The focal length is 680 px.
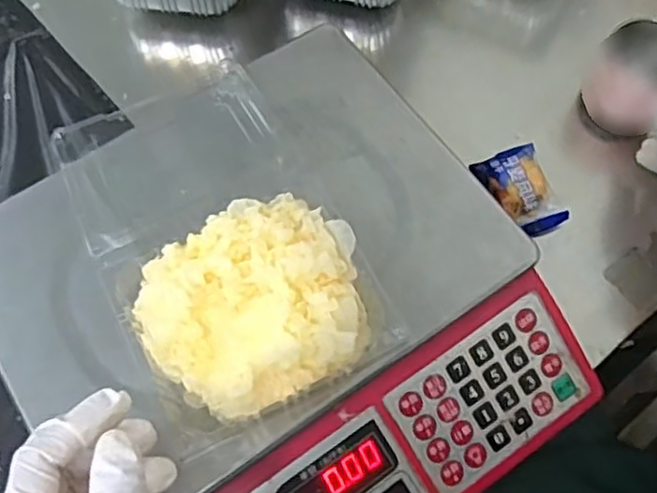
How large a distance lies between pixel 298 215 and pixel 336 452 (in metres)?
0.14

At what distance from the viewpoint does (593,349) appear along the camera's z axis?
49.2cm

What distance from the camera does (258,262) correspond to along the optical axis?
34.1 cm

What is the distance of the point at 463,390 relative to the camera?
414 millimetres

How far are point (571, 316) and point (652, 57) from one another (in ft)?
0.66

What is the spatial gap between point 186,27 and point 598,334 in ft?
1.44

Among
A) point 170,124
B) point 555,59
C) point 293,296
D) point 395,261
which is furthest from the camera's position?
point 555,59

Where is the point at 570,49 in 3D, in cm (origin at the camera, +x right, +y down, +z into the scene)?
(22.0, -18.0, 62.2)

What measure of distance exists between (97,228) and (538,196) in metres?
0.32

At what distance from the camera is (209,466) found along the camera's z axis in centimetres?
35.8

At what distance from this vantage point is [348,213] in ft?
1.29

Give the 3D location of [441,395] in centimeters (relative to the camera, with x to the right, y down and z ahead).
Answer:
(6.8, 9.0, 40.9)

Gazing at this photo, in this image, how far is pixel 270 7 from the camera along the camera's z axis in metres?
0.64

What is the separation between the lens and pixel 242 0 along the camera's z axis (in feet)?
2.06

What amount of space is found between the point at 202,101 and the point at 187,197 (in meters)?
0.07

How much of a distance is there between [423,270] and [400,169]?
0.07 m

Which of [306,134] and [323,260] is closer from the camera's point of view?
[323,260]

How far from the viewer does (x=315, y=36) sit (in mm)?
474

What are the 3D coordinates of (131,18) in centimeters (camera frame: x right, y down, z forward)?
(-18.2, -21.1, 63.2)

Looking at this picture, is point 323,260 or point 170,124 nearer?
point 323,260

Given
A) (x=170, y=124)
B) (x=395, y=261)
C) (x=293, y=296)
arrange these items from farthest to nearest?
(x=170, y=124) > (x=395, y=261) > (x=293, y=296)

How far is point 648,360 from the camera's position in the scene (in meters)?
1.16

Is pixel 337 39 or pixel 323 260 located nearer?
pixel 323 260
